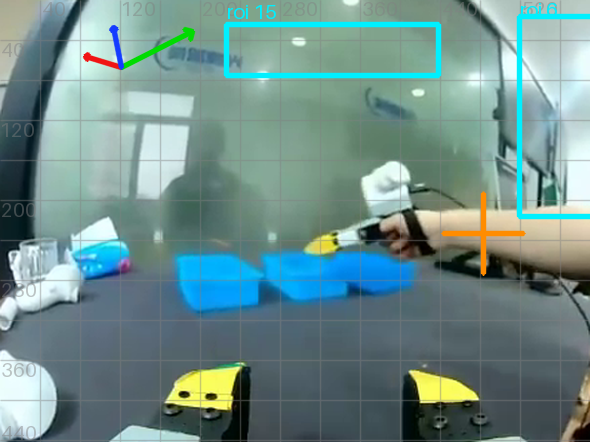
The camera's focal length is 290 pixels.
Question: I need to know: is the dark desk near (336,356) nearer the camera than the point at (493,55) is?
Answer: Yes

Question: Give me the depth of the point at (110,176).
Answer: 0.577 m

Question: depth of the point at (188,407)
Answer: 0.067 m

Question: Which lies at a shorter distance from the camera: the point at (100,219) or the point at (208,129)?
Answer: The point at (100,219)

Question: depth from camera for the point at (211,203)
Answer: 0.680 m

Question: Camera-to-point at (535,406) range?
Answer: 0.150 m

